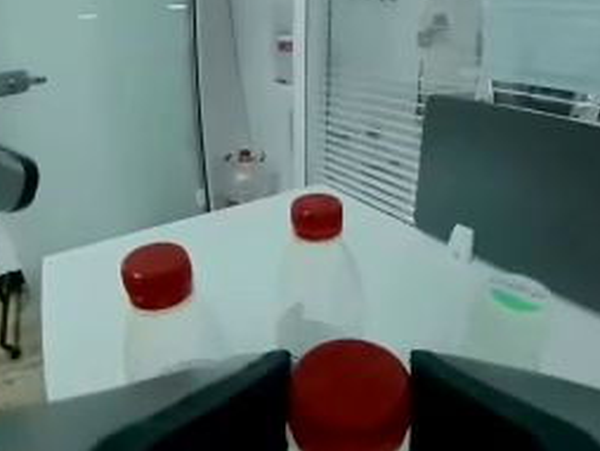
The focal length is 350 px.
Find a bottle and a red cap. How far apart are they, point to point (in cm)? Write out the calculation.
Bottle: pixel (320, 270), depth ~ 21.3 cm
Red cap: pixel (350, 388), depth ~ 9.8 cm
Gap in the image plane ~ 1.9 cm
Depth gap = 21.3 - 9.8 = 11.5 cm
Total distance = sqrt(gap in the image plane**2 + depth gap**2) = sqrt(1.9**2 + 11.5**2) = 11.7 cm
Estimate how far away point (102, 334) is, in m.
0.365
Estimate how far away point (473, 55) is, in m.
0.556
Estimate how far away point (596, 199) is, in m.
0.390
